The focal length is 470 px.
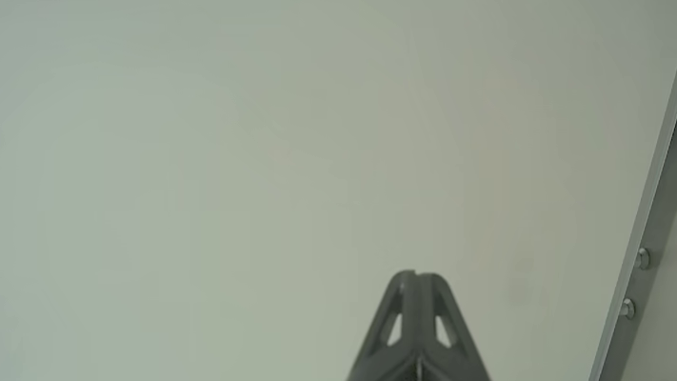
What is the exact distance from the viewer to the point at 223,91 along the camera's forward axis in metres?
0.62

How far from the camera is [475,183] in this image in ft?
2.12

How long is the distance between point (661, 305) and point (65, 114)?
90.3 centimetres

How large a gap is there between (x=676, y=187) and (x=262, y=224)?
632mm

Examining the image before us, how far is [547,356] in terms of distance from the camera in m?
0.75

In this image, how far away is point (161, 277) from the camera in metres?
0.71

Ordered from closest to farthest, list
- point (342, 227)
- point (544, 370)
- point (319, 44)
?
point (319, 44) < point (342, 227) < point (544, 370)

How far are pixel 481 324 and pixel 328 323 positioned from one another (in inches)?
9.90

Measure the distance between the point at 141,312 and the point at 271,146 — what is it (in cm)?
33.9

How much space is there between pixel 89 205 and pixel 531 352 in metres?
0.72

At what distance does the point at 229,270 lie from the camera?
70.7 centimetres

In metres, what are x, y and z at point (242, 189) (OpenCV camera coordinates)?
(-0.128, 0.000, 0.663)

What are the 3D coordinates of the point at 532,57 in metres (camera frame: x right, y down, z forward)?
(0.244, -0.167, 0.583)

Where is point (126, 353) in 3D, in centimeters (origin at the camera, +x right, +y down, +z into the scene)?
(-33.9, 26.3, 76.9)

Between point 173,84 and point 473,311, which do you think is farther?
point 473,311

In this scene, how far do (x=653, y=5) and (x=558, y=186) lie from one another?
250 millimetres

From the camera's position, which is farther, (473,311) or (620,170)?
(473,311)

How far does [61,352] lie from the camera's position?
0.77 m

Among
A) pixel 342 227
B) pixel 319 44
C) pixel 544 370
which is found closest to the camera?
pixel 319 44

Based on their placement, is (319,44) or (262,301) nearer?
(319,44)

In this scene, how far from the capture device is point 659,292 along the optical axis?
69.0 centimetres

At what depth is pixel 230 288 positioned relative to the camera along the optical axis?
0.72 metres

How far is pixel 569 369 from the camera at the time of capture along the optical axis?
75.8 centimetres
